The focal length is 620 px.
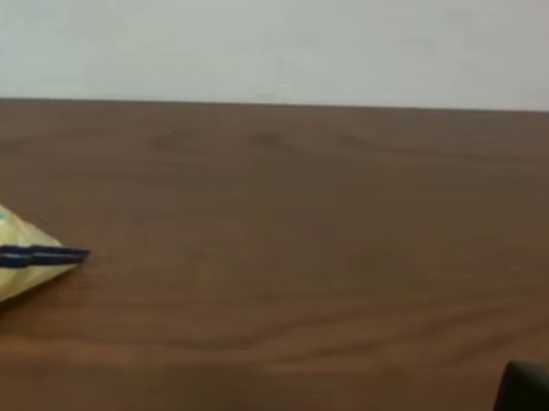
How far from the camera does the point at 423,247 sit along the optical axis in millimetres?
439

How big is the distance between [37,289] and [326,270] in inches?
7.08

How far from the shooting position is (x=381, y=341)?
0.36m

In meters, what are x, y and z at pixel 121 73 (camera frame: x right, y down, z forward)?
(-0.148, -0.128, 0.584)

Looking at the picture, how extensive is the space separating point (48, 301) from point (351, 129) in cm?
33.9

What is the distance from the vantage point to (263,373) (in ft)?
1.06

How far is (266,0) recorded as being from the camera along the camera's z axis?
1.868 feet

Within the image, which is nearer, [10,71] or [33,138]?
[33,138]

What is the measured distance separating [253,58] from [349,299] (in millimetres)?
296

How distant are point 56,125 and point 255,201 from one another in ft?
0.69

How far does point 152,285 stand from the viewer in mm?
370

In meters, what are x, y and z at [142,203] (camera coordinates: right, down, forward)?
(-0.097, -0.001, 0.447)

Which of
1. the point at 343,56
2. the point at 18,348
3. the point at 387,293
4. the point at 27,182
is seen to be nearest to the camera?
the point at 18,348

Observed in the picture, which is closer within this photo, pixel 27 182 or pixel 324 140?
pixel 27 182

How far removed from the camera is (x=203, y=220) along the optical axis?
0.44m

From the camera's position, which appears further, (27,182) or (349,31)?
(349,31)

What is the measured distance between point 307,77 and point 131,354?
1.216 feet

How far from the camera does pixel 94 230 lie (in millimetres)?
412

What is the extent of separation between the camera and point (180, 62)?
58.7 centimetres

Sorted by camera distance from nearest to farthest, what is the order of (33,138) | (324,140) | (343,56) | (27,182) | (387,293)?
(387,293)
(27,182)
(33,138)
(324,140)
(343,56)

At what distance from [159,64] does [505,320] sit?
0.37m

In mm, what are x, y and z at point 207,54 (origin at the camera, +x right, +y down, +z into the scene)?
(-65, -143, 587)

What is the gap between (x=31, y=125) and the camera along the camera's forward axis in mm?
537
